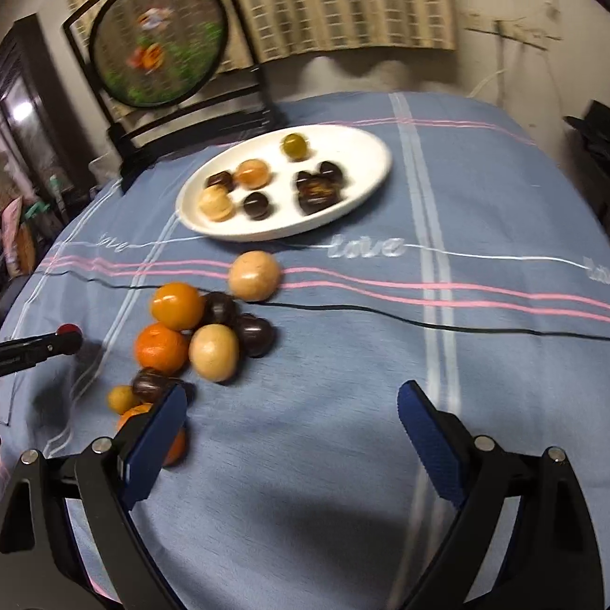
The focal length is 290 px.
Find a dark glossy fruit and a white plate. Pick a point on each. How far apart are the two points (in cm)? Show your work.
Dark glossy fruit: at (256, 335), depth ≈ 19.9 cm
White plate: at (363, 157), depth ≈ 30.9 cm
Gap across the image ≈ 22.8 cm
Depth gap = 30.9 - 19.9 = 11.0 cm
Straight-line distance = sqrt(gap across the image^2 + depth gap^2) = sqrt(22.8^2 + 11.0^2) = 25.3 cm
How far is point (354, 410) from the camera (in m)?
0.166
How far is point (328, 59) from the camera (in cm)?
74.7
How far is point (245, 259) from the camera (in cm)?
23.4
